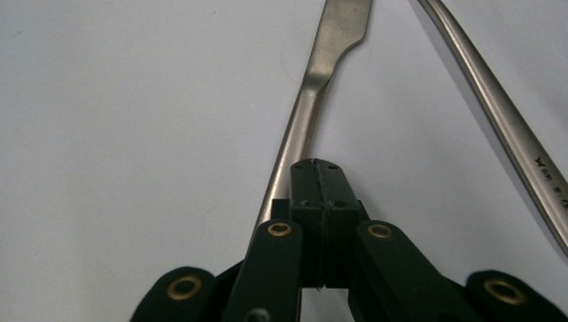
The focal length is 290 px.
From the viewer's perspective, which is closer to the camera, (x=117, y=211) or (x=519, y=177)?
(x=519, y=177)

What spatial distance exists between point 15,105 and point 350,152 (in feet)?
0.529

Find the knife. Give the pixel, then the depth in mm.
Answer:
(315, 86), 121 mm

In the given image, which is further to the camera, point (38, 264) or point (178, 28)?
point (178, 28)

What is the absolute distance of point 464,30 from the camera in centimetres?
12.2

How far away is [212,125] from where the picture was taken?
0.409 feet

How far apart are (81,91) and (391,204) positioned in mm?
149

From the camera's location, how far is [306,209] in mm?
71

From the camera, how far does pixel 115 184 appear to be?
0.123 metres

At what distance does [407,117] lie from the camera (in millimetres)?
115

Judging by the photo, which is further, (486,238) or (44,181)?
(44,181)

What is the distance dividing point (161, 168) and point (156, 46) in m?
0.062

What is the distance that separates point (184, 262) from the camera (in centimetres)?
11.1

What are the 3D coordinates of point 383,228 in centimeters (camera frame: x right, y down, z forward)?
(2.4, 1.6, 6.9)

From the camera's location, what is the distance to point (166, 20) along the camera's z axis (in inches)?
5.65

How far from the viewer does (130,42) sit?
143mm

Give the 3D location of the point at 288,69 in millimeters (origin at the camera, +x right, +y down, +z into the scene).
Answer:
(2, -40, 127)
